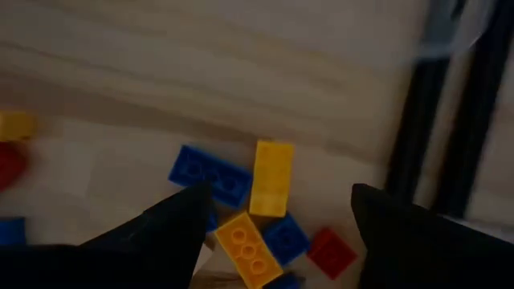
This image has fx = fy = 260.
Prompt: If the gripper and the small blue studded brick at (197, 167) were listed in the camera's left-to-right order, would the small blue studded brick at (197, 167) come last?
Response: No

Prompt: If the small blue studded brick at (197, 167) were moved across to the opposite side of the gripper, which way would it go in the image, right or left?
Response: Right

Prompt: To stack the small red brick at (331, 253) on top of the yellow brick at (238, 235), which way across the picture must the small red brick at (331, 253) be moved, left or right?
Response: Left

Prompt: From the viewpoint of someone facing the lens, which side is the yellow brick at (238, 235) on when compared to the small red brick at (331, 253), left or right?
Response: Right

